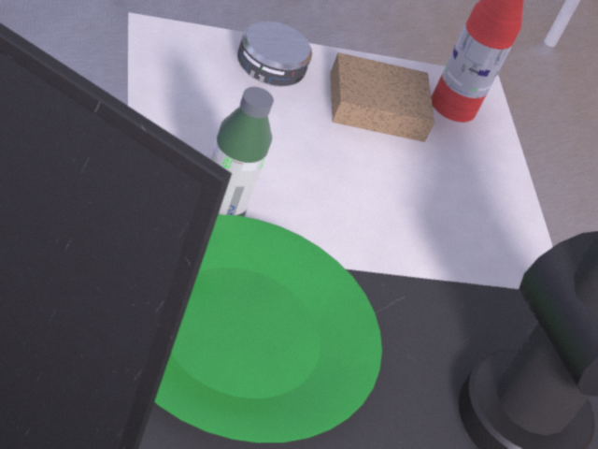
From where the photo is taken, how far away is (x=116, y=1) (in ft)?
7.915

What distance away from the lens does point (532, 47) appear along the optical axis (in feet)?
8.962

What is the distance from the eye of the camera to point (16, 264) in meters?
0.652

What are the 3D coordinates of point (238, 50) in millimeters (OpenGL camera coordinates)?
(-71, 205, -1400)

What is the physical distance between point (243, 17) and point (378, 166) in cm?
122.5

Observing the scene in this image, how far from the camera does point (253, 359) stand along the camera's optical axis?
110.3 cm

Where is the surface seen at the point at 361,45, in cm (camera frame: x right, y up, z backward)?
(13.3, 38.3, -254.8)

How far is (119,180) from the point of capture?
0.572 m

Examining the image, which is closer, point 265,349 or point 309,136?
point 265,349

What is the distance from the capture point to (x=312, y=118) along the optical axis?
137.2 centimetres

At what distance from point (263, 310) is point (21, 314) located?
0.489m

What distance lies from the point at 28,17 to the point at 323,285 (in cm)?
133.0

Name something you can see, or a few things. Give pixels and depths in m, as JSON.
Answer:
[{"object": "plate", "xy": [270, 339], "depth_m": 1.126}, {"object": "bottle", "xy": [244, 148], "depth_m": 1.140}]

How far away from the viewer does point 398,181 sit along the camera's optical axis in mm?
1339

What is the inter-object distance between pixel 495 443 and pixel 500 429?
1.4 cm

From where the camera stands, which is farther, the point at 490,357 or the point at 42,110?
the point at 490,357

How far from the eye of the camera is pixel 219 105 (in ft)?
4.401

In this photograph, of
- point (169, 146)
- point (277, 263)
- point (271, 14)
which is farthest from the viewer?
point (271, 14)
